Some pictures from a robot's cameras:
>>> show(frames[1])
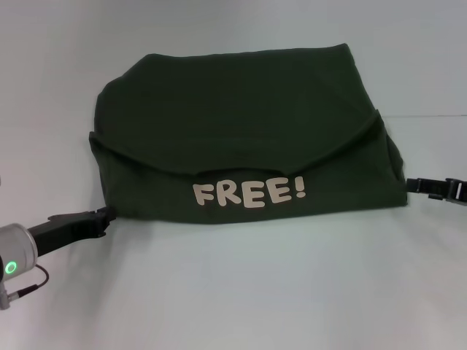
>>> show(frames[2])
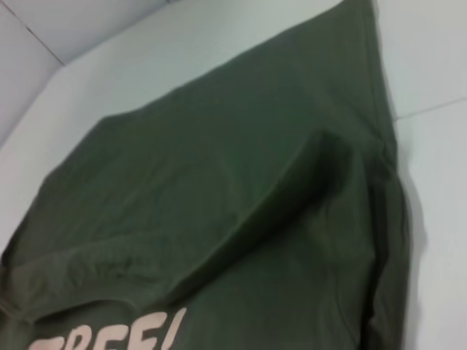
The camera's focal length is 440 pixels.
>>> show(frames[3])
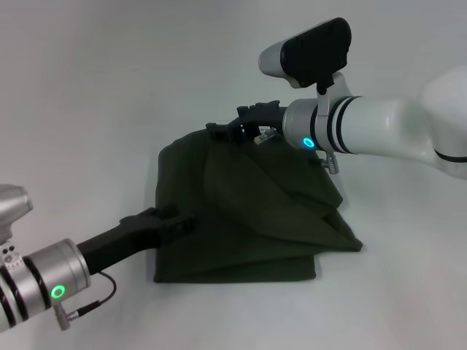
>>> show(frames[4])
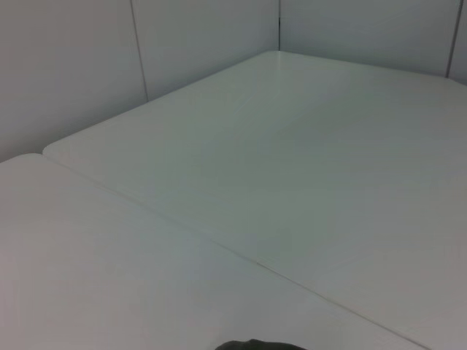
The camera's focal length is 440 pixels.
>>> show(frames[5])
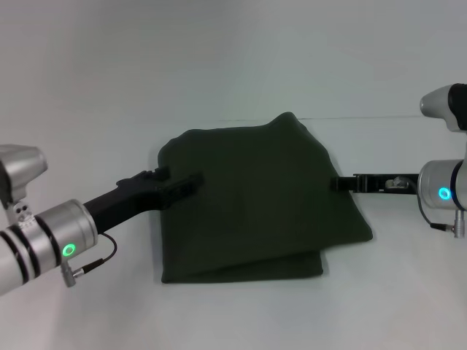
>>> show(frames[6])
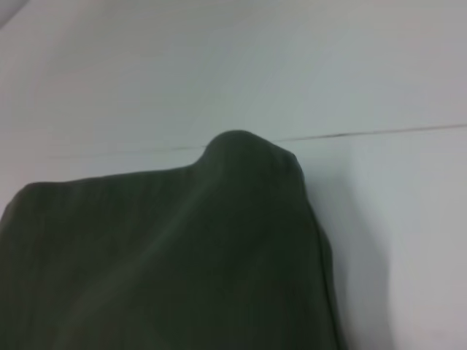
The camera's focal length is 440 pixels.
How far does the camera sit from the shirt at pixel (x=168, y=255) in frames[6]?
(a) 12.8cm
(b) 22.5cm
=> (b)
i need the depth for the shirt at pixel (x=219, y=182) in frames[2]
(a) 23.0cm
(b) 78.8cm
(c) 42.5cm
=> (c)
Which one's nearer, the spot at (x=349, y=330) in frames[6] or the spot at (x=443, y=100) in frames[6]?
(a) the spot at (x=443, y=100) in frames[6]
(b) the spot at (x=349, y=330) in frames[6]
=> (b)
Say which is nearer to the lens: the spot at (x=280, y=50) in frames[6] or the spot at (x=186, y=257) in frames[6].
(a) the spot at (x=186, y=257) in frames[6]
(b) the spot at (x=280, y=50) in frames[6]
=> (a)
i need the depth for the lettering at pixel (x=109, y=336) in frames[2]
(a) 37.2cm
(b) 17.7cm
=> (a)
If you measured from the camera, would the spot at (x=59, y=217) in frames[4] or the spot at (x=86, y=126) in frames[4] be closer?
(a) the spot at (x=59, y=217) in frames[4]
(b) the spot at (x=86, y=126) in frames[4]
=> (a)
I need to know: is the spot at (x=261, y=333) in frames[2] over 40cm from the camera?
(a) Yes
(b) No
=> (b)
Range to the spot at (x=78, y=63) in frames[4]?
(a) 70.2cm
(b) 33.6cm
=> (a)
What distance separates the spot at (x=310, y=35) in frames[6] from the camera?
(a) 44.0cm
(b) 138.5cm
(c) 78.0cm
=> (a)
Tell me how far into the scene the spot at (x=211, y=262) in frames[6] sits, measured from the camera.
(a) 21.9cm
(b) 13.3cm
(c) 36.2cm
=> (a)
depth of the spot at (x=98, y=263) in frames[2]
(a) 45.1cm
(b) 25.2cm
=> (a)
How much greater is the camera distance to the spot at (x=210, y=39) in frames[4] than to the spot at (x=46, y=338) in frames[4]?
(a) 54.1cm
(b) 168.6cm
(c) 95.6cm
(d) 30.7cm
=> (a)
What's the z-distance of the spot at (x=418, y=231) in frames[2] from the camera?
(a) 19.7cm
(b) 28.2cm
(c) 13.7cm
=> (b)
